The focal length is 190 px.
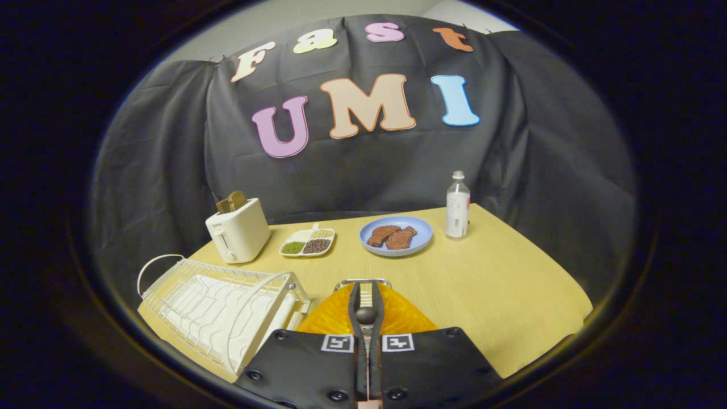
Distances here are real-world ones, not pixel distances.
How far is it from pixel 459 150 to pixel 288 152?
771mm

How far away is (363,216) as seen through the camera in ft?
2.842

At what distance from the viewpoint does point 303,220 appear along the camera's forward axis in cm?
89.6

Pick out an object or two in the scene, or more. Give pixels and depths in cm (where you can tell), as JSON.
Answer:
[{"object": "white wire dish rack", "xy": [218, 309]}, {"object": "slim spoon", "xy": [366, 314]}, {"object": "orange translucent ribbed plate", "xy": [406, 314], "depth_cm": 9.4}, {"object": "pale wooden counter", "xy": [500, 284], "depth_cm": 27.1}]

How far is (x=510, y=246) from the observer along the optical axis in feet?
1.205

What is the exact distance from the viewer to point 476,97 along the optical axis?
60.0 cm

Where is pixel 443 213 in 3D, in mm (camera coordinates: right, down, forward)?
(273, 7, 618)

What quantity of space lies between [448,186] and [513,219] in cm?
45.4

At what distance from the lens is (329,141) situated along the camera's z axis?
2.441 ft

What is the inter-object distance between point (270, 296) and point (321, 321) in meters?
0.318

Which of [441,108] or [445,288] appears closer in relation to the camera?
[445,288]

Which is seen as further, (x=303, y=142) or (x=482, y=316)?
(x=303, y=142)

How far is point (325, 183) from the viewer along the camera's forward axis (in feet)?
2.678

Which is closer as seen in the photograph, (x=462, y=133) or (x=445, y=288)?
(x=445, y=288)

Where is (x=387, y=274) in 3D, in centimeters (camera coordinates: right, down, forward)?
(4.5, 15.6, 38.6)

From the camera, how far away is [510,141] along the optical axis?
635 millimetres

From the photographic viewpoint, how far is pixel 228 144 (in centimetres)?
74.8

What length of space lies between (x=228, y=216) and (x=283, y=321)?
0.379m
